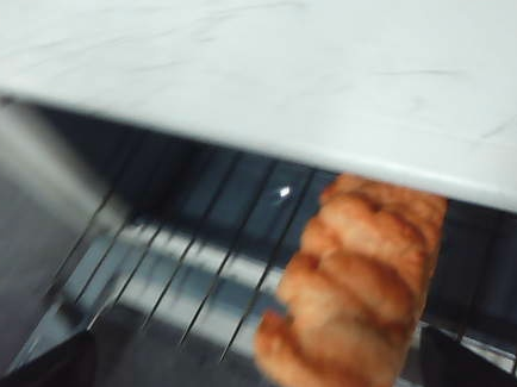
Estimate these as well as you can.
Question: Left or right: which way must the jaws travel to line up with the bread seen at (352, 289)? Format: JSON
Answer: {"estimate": "right"}

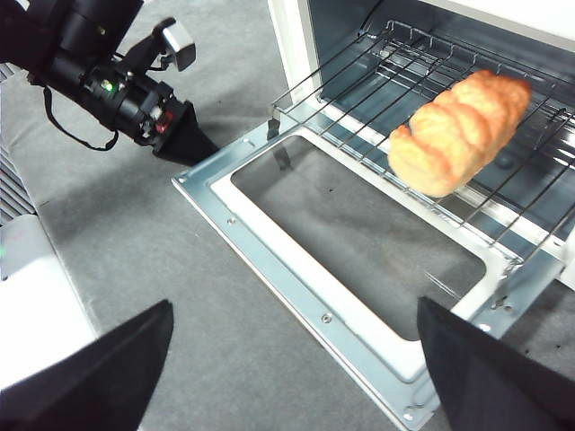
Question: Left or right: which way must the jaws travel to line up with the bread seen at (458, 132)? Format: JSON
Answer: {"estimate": "right"}

